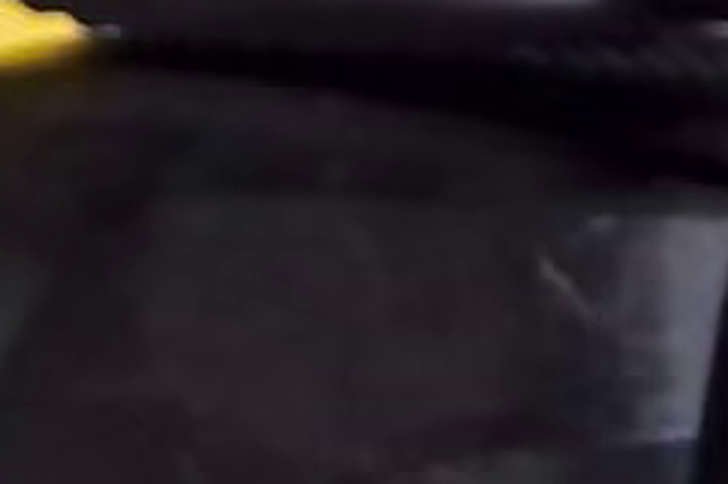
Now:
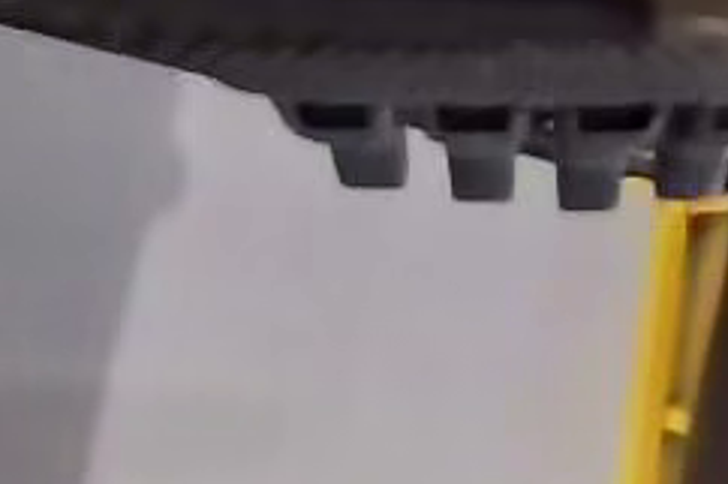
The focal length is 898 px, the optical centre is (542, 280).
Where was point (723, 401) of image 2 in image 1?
on the gripper
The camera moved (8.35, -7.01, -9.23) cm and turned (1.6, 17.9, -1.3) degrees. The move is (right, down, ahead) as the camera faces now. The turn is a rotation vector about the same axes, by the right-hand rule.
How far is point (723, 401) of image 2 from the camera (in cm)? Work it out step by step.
Same point in image 1: it moves with the camera, so can't triangulate
Depth ≈ 6.3 cm
